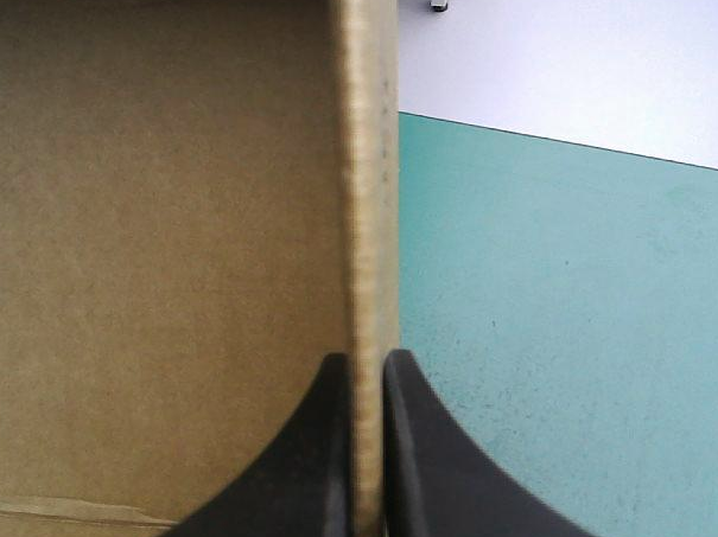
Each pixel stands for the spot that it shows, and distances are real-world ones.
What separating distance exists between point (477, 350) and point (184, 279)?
0.35 metres

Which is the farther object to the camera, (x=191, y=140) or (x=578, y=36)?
(x=578, y=36)

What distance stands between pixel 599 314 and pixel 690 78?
301mm

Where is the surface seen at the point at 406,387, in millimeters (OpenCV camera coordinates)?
(8, 20, 102)

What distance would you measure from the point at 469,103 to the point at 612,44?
0.18 meters

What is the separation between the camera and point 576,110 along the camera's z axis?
0.60 m

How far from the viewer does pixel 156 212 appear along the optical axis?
175 mm

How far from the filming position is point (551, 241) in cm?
53.3

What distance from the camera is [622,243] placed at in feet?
1.72

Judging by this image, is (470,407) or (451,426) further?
(470,407)

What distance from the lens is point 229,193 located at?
170mm

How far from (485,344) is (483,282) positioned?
59 mm

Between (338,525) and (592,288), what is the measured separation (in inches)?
19.00

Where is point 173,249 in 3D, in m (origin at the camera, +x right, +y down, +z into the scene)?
(-0.056, -0.006, 0.177)

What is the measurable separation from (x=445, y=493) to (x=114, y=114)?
0.15 m

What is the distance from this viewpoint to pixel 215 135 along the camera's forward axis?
0.17 m

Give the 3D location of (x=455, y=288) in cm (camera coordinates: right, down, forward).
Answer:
(8.5, 1.8, 51.8)

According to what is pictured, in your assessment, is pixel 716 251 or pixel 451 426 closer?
pixel 451 426

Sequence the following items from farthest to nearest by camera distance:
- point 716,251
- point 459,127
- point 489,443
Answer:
point 459,127 → point 716,251 → point 489,443

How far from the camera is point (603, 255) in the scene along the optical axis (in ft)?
1.71

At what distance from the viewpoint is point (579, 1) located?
0.69 meters

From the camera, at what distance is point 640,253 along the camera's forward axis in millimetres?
518

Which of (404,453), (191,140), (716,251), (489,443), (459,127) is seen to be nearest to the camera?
(404,453)
